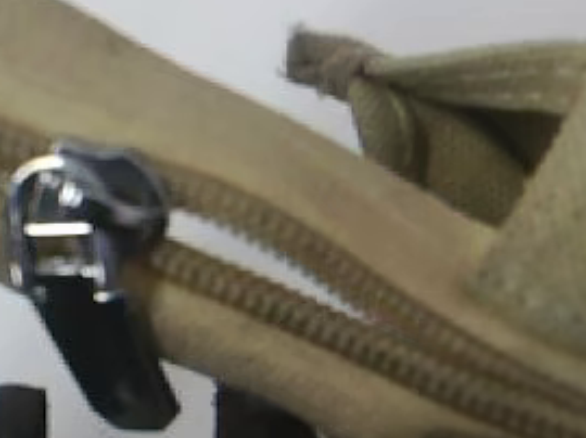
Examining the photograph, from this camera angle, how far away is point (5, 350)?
38.2 centimetres

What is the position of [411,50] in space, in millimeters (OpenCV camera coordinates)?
(38, -55, 362)

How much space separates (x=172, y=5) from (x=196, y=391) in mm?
160

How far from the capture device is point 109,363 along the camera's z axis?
9.6cm

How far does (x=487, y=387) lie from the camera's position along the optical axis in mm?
94

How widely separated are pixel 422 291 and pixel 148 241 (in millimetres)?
24

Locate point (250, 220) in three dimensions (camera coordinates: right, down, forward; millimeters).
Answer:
(-4, 0, 92)

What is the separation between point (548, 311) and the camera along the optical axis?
93 millimetres

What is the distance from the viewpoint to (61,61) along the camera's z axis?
0.093m

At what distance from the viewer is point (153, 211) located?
3.51 inches

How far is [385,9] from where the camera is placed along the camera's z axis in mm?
373

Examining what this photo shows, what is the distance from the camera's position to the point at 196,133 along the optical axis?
0.094m

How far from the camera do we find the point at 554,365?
9.4cm

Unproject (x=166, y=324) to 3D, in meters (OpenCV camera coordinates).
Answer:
(-0.011, 0.009, 0.095)
